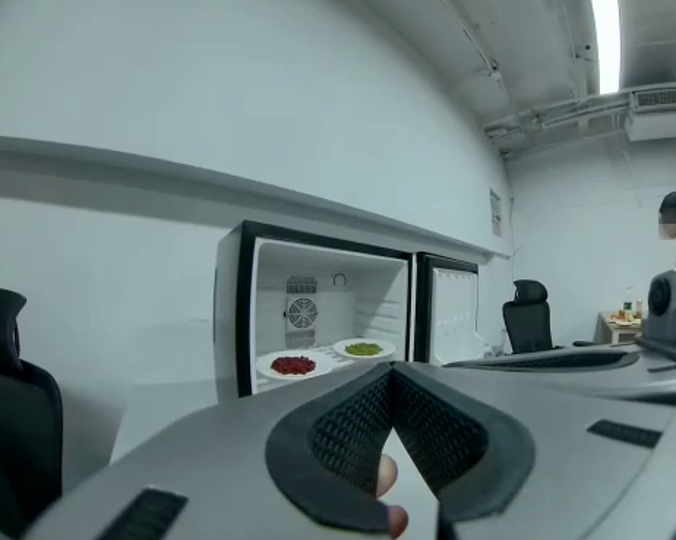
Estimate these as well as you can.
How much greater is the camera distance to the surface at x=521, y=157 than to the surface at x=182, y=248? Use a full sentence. Relative to the surface at x=182, y=248, the surface at x=521, y=157 is further back by 1.62 m.
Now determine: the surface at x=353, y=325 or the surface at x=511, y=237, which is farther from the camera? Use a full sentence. Between the surface at x=353, y=325 and the surface at x=511, y=237, the greater distance from the camera belongs to the surface at x=511, y=237.
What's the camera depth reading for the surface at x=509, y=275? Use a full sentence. The surface at x=509, y=275 appears at a camera distance of 2.54 m.
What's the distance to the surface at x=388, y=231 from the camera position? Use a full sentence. The range from the camera to the surface at x=388, y=231 is 1.28 m.
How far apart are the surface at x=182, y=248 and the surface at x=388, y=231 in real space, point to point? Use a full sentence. A straight line from the surface at x=182, y=248 to the surface at x=388, y=231 would be 1.03 m long.
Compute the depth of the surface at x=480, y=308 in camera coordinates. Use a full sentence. The camera sees the surface at x=480, y=308 at a depth of 1.99 m.
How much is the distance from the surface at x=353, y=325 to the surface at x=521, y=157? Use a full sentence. The surface at x=353, y=325 and the surface at x=521, y=157 are 3.68 m apart.
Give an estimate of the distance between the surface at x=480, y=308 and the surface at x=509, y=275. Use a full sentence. The real-world distance between the surface at x=480, y=308 and the surface at x=509, y=275 is approximately 1.14 m.
